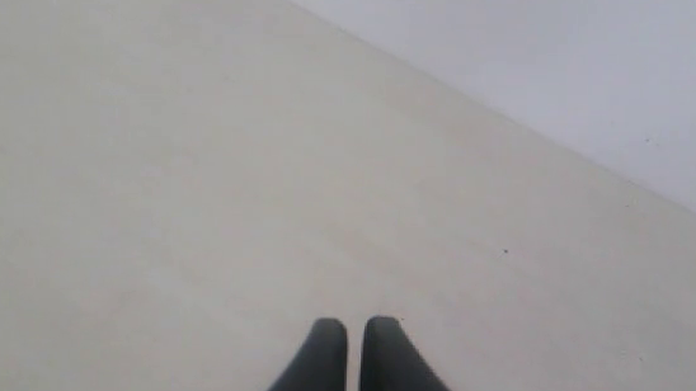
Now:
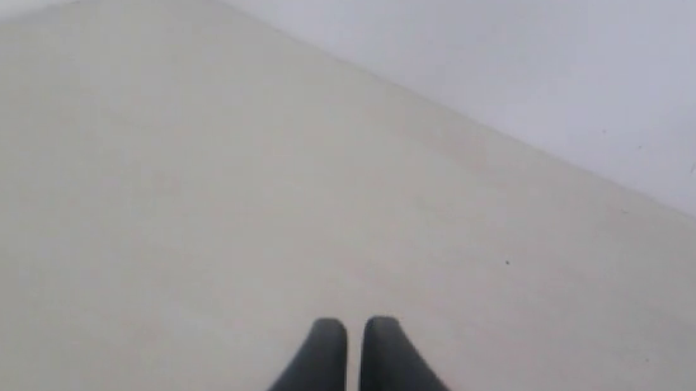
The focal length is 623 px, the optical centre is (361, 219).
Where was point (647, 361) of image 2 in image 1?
[643, 367]
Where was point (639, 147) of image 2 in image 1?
[649, 146]
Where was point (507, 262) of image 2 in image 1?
[508, 256]
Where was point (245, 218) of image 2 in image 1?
[242, 196]
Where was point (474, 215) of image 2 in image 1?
[477, 205]
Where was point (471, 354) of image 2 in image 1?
[467, 351]
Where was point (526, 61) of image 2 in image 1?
[540, 49]
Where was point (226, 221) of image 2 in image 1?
[222, 198]
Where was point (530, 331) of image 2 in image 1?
[527, 331]
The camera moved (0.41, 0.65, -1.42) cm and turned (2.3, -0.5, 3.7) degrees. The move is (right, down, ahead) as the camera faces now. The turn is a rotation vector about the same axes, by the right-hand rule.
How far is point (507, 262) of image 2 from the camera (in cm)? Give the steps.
In image 1: (508, 256)
Lens distortion: small
With the camera's turn undone = (508, 256) rotated by (-2.3, 0.5, -3.7) degrees = (517, 271)
Parallax in x = 517 − 507 = 10 px
Pixels from centre = 517 − 361 = 156 px
Depth = (focal length × move right − pixels from centre × move ahead) / parallax = (623 × 0.41 − 156 × (-1.42)) / 10 = (255.43 − (-221.52)) / 10 = 476.95 / 10 = 47.7 cm
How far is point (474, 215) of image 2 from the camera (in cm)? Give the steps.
In image 1: (477, 205)
Lens distortion: small
With the camera's turn undone = (477, 205) rotated by (-2.3, 0.5, -3.7) degrees = (482, 222)
Parallax in x = 482 − 474 = 8 px, too small to triangulate
Depth by eye ≈ 51.5 cm
